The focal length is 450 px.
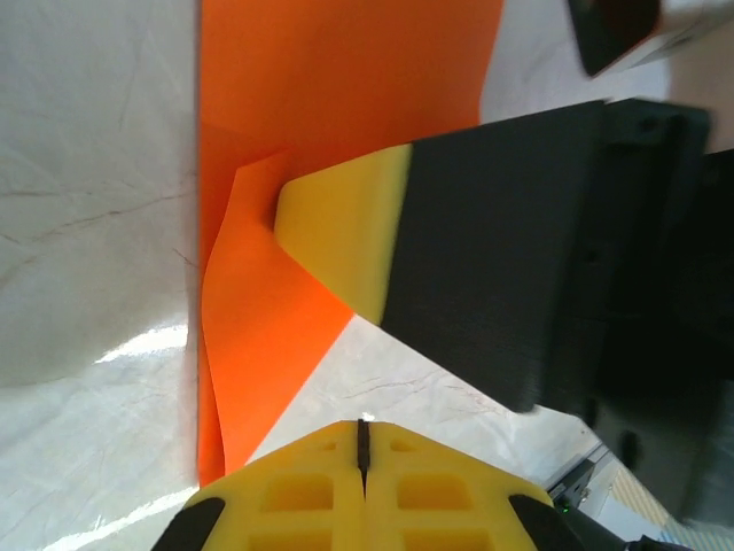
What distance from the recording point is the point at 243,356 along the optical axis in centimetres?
12.1

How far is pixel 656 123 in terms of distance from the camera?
0.08 metres

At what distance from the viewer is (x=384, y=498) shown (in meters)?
0.06

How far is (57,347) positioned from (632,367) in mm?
112

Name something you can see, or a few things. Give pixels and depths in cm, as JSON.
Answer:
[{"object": "marble", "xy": [92, 172], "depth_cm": 8.3}]

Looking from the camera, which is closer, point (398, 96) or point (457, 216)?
point (457, 216)

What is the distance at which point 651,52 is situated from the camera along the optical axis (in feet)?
0.36

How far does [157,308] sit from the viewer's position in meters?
0.10

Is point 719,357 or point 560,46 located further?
point 560,46

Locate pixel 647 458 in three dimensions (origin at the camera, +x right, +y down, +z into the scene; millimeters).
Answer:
(48, 30, 74)

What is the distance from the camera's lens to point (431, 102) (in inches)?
5.39

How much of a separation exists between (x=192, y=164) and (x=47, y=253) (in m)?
0.03

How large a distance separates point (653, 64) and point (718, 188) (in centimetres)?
21.1

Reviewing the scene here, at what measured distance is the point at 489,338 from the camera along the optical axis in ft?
0.27

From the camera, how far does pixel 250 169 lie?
0.10m

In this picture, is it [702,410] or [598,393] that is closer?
[702,410]

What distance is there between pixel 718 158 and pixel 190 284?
110mm

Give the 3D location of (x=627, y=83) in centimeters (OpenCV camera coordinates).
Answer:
(13.7, -9.9, 22.8)
